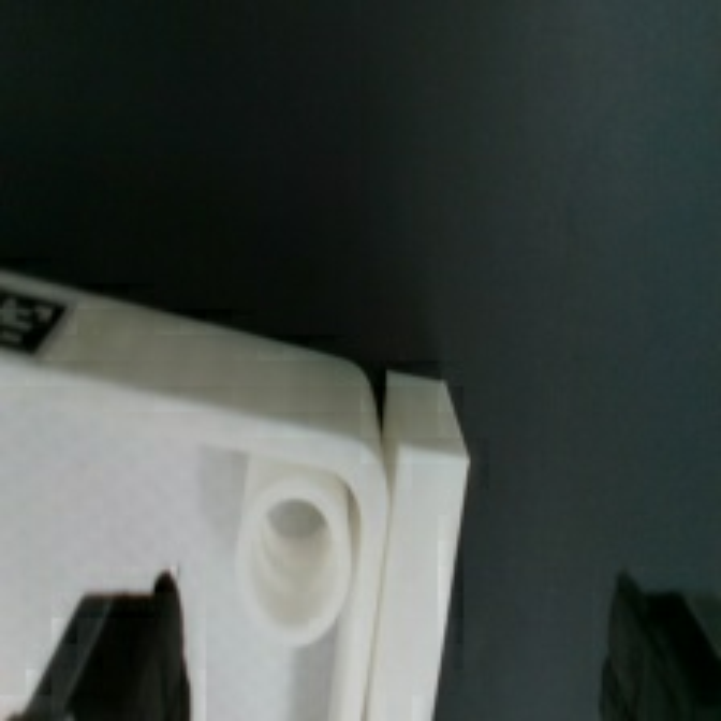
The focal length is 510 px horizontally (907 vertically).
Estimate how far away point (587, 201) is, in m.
0.162
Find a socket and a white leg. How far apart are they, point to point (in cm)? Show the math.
Socket: pixel (291, 555), depth ≈ 16.6 cm
White leg: pixel (426, 516), depth ≈ 15.0 cm
Gap in the image plane ≈ 4.3 cm
Depth gap = 16.6 - 15.0 = 1.6 cm
Distance = √(gap in the image plane² + depth gap²) = √(4.3² + 1.6²) = 4.6 cm
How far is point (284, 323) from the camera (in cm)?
16.1
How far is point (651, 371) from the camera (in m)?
0.177
